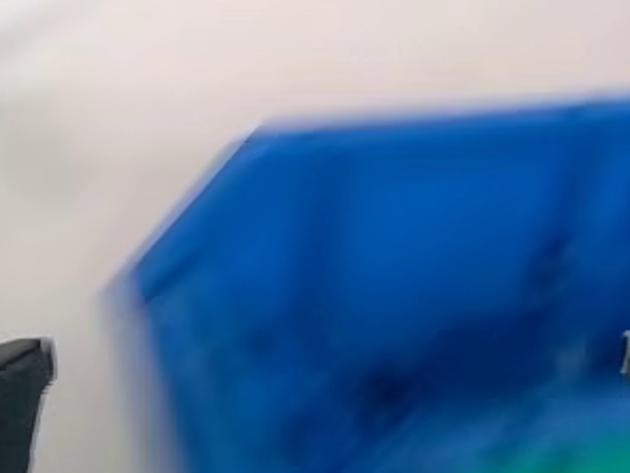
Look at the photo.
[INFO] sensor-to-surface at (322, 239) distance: 23.9 cm
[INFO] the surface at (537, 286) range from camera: 27.3 cm
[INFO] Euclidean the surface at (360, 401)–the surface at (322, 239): 5.4 cm
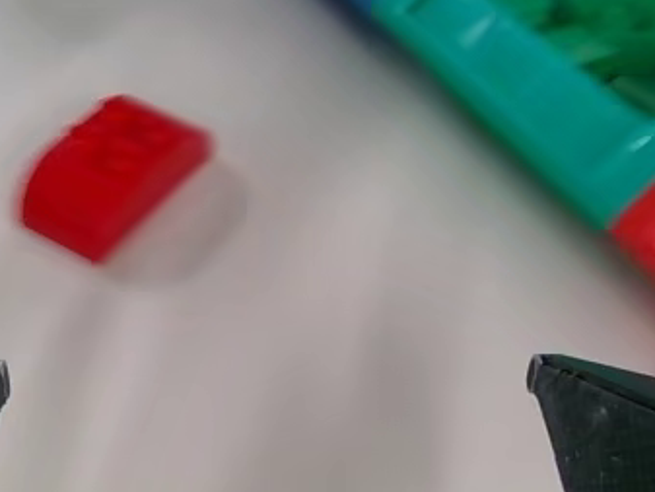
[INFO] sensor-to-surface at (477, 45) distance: 25.8 cm
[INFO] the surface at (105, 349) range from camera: 21.1 cm
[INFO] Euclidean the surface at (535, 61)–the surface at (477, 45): 2.0 cm
